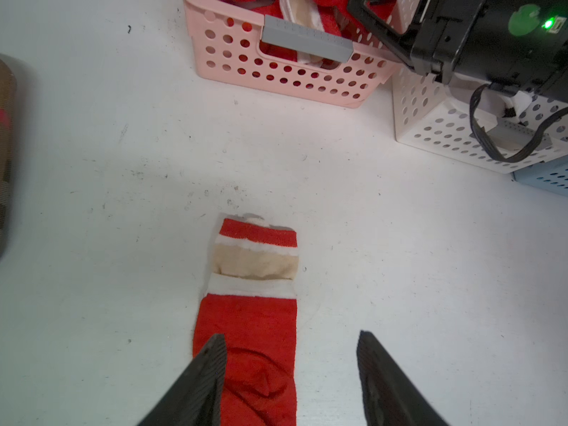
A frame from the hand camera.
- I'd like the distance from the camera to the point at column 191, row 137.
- around 23.5 centimeters
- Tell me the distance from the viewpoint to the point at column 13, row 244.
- around 17.9 centimeters
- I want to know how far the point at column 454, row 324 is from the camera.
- around 25.3 centimeters
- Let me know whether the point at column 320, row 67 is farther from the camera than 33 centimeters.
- no
